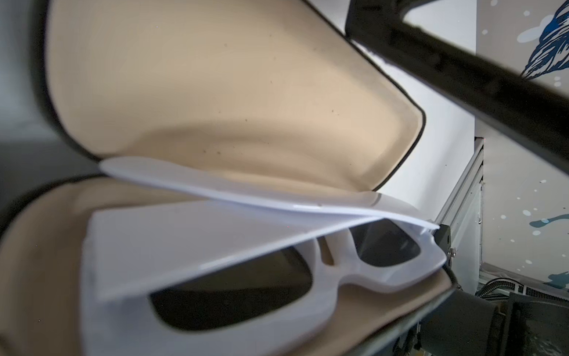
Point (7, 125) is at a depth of 5.8 cm.
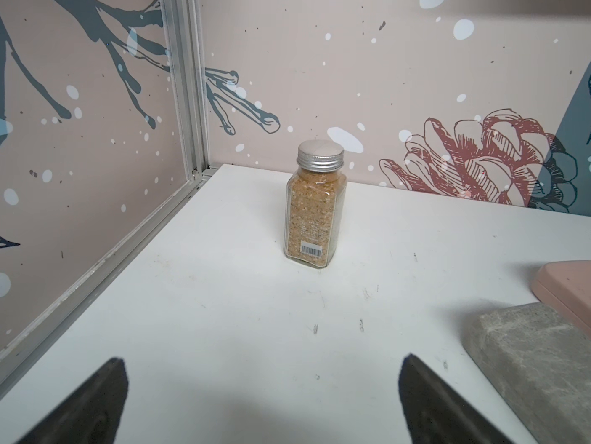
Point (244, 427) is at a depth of 18.6 cm.
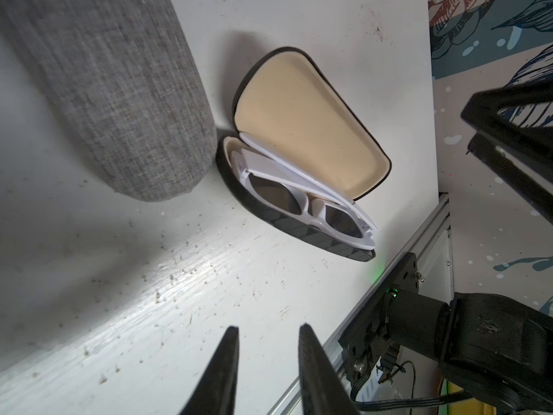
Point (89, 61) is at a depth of 7.7 cm.
